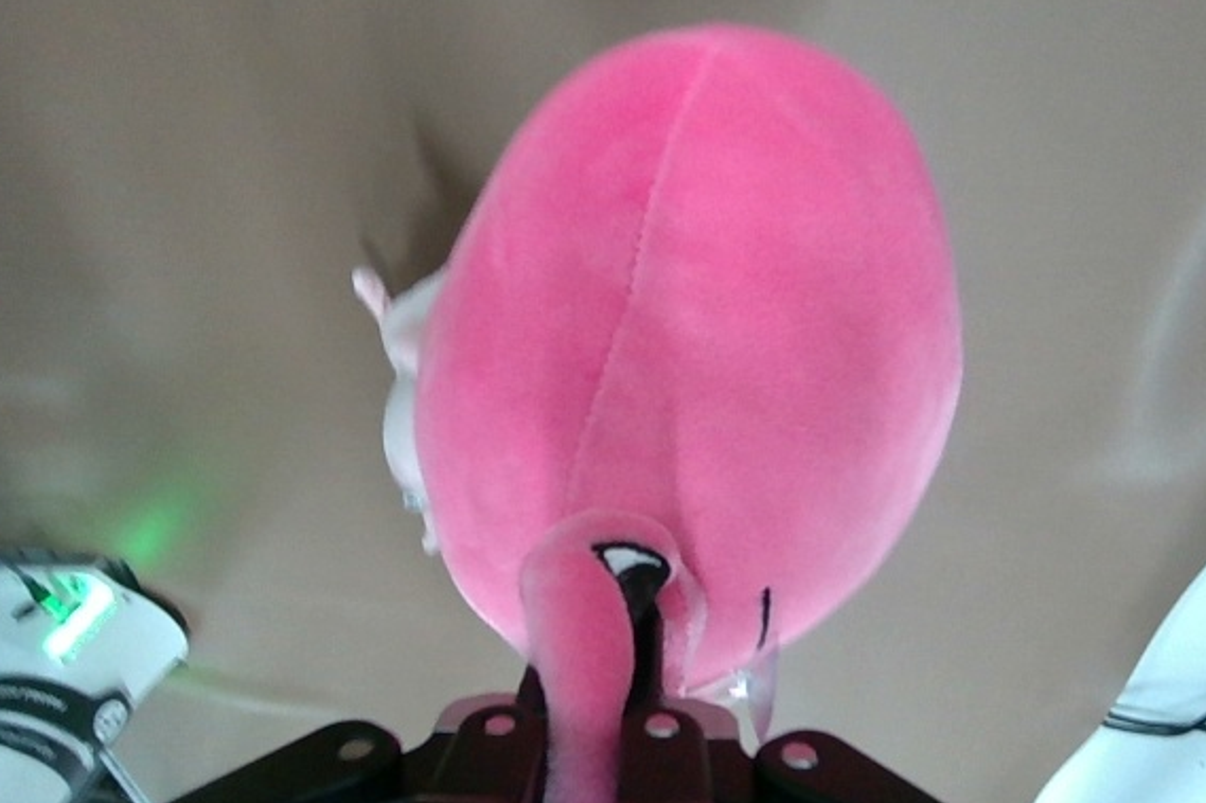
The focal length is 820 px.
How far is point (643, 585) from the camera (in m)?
0.138
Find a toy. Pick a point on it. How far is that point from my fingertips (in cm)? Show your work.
Where the fingertips would meet: at (600, 700), depth ≈ 16.4 cm
Toy: at (681, 354), depth ≈ 15.9 cm
Ahead = object depth - fingertip depth = 15.9 - 16.4 = -0.5 cm
Right of the fingertips ≈ 1.6 cm
Down from the fingertips ≈ -6.9 cm
Distance = √(ahead² + right² + down²) = √((-0.5)² + 1.6² + (-6.9)²) = 7.1 cm
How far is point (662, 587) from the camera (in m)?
0.143
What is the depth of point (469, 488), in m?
0.168
